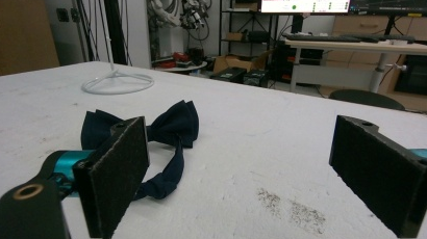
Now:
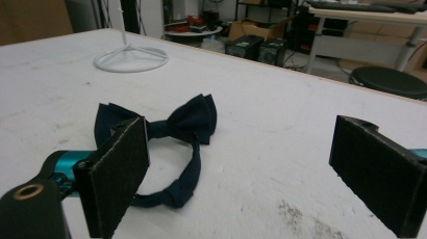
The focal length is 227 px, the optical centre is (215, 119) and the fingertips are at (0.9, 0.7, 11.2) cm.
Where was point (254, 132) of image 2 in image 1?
[235, 136]
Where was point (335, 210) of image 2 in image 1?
[311, 194]
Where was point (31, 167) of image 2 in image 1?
[16, 175]
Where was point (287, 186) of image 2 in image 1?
[266, 177]
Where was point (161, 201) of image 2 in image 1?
[146, 191]
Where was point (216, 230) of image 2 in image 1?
[198, 215]
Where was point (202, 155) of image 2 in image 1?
[185, 156]
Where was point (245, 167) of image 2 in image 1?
[226, 164]
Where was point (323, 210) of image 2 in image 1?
[300, 194]
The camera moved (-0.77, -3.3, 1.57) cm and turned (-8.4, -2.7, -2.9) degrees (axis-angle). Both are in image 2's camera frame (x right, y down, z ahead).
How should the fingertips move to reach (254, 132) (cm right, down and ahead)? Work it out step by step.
In image 1: (235, 136)
Lens distortion: small
With the camera's turn undone = (235, 136) rotated by (8.4, 2.7, 2.9) degrees = (246, 104)
Shift in y = 104 - 132 = -28 px
Pixels from centre = 104 - 119 = -15 px
Depth = (focal length * move down - pixels from centre * move ahead) / shift = (227 * (-3.3) - (-15) * 1.57) / (-28) = (-749.1 - (-23.55)) / (-28) = -725.55 / (-28) = 25.9 cm
Right of the camera = (x - centre x) * depth / focal length = (254 - 215) * 25.9 / 227 = 4.4 cm
Down from the camera = (y - centre y) * depth / focal length = (132 - 119) * 25.9 / 227 = 1.5 cm
From the fingertips = (right, down, depth) - fingertips = (4.4, 1.5, 25.9) - (0.9, 0.7, 11.2) = (3.5, 0.8, 14.7) cm
Between the fingers? no
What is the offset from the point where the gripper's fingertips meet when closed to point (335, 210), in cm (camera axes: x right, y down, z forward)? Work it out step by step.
In image 1: (311, 194)
Lens distortion: small
With the camera's turn undone = (311, 194) rotated by (8.4, 2.7, 2.9) degrees = (317, 165)
Shift in y = 165 - 210 = -45 px
Pixels from centre = 165 - 119 = 46 px
Depth = (focal length * move down - pixels from centre * move ahead) / shift = (227 * (-3.3) - 46 * 1.57) / (-45) = (-749.1 - 72.22) / (-45) = -821.32 / (-45) = 18.3 cm
Right of the camera ≈ 9.9 cm
Down from the camera ≈ 7.4 cm
From the fingertips = (right, down, depth) - fingertips = (9.9, 7.4, 18.3) - (0.9, 0.7, 11.2) = (9.0, 6.7, 7.1) cm
Between the fingers? no
